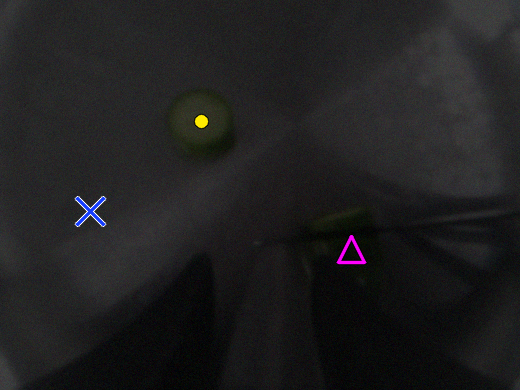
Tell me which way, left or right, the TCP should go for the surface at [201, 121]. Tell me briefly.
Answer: My answer: left.
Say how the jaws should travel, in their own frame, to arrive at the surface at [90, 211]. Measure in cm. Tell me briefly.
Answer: You'd move 6.1 cm left, 1.1 cm up and 2.7 cm forward.
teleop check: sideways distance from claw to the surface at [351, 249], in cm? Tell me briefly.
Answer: Something like 3.1 cm right.
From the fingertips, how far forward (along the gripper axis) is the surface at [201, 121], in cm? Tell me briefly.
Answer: About 4.7 cm.
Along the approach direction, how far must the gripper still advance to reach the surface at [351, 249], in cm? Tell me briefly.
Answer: 2.2 cm.
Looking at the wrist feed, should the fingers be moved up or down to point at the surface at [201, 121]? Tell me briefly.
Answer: Up, as the camera sees it.
